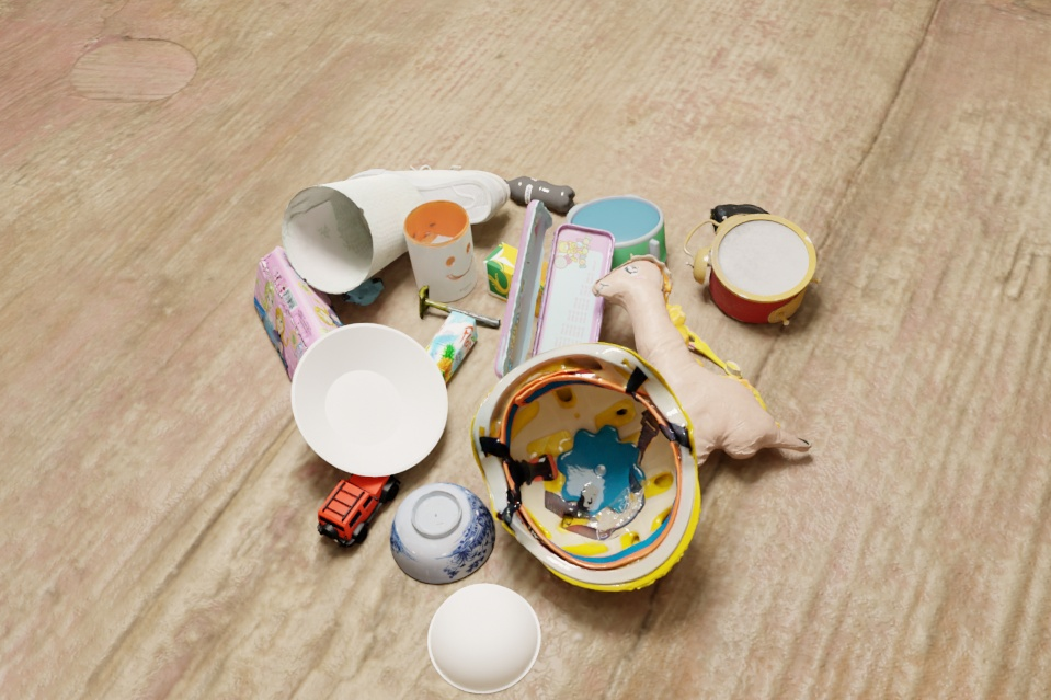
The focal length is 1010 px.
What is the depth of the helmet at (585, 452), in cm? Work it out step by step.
Edge pixels: (588, 342), (588, 590)
Real span parallel to the image plane ≈ 24.8 cm
Span in the image = 590 - 342 = 248 px
Depth = focal length · real span / span in the image = 1010 · 24.8 / 248 = 101.0 cm
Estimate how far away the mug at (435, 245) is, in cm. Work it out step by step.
Edge pixels: (433, 200), (447, 303)
Real span parallel to the image plane ≈ 13.1 cm
Span in the image = √((447 - 433)² + (303 - 200)²) = 104 px
Depth = focal length · real span / span in the image = 1010 · 13.1 / 104 = 127.2 cm
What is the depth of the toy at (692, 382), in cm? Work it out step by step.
Edge pixels: (608, 274), (755, 454)
Real span parallel to the image plane ≈ 25.5 cm
Span in the image = √((755 - 608)² + (454 - 274)²) = 232 px
Depth = focal length · real span / span in the image = 1010 · 25.5 / 232 = 111.0 cm
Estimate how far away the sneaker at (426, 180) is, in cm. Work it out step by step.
Edge pixels: (362, 171), (492, 217)
Real span parallel to the image plane ≈ 18.7 cm
Span in the image = √((492 - 362)² + (217 - 171)²) = 138 px
Depth = focal length · real span / span in the image = 1010 · 18.7 / 138 = 136.9 cm
